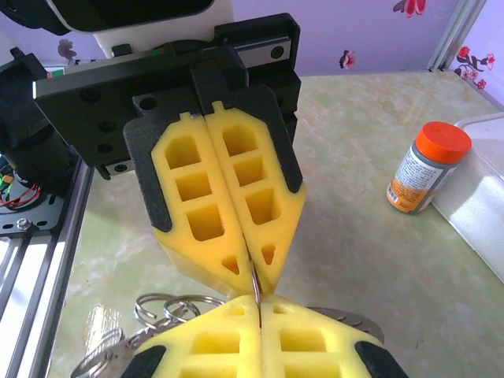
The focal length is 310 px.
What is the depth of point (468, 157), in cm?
33.8
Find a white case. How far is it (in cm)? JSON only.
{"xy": [469, 200], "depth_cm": 34.6}
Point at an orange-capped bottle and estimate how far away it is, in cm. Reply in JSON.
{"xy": [442, 145], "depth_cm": 31.5}
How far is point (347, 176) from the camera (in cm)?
43.1
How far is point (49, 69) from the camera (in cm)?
58.6
